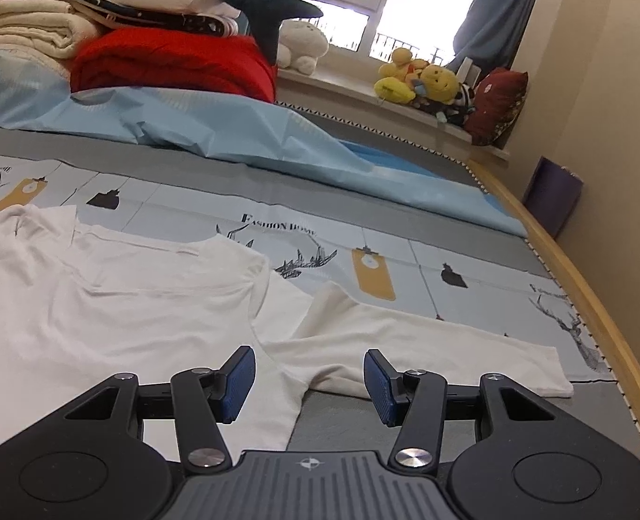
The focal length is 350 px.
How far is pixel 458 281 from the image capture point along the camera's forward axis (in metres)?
0.597

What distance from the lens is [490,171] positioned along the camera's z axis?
1363 millimetres

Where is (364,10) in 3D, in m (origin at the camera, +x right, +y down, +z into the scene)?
(0.283, -1.530, 1.745)

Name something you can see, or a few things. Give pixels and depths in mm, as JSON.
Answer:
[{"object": "red blanket", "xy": [174, 66], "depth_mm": 694}, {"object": "pale blue sheet", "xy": [221, 132], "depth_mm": 732}]

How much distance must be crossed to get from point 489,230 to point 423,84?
775 millimetres

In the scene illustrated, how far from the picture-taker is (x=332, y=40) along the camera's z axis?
188.8 cm

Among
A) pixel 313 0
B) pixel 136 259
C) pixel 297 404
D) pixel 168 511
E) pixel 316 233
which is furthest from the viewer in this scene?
pixel 313 0

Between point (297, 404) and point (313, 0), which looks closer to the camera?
point (297, 404)

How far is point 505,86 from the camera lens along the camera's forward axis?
1.160 meters

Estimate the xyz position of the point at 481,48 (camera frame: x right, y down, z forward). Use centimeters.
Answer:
(85.9, -113.0, 147.9)

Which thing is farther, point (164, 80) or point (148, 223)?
point (164, 80)

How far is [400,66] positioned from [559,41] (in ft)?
2.443

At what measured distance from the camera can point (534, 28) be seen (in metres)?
1.108

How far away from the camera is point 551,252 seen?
792 mm

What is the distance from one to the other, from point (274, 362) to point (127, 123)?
0.687m

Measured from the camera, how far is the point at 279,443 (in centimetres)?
27.3

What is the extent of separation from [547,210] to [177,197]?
1262 mm

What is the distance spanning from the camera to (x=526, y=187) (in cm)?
127.3
